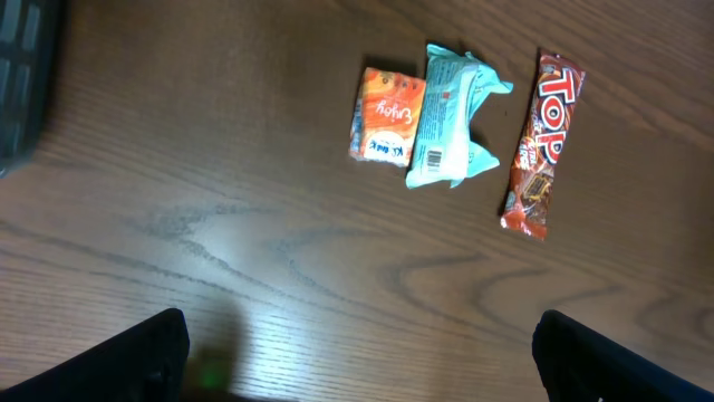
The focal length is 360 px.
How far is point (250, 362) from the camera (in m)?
0.343
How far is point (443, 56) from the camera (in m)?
0.323
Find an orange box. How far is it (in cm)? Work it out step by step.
Pixel: (391, 96)
Opposite edges: (378, 159), (395, 73)
Apparent size = sqrt((395 - 378)**2 + (159 - 73)**2) = 88 px
Actual size ~ 7.3 cm
Distance from the camera = focal length * actual size / apparent size = 360 * 7.3 / 88 = 29.9 cm
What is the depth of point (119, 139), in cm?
28.9
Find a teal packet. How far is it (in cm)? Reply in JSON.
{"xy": [450, 158], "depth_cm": 31.4}
